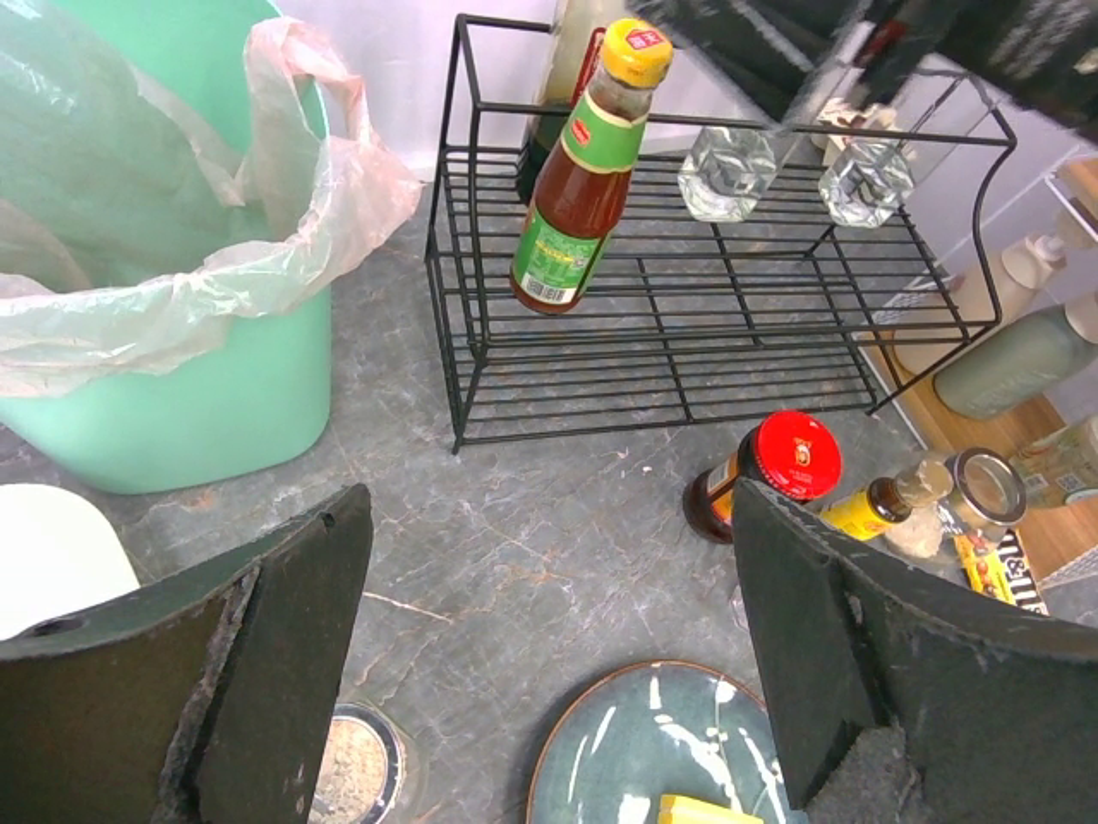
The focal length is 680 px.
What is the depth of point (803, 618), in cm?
10.6
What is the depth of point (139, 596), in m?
0.09
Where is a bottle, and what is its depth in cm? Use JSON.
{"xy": [580, 187], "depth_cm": 36.1}
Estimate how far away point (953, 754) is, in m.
0.07
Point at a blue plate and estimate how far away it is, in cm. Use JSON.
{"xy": [661, 728], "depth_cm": 48.7}
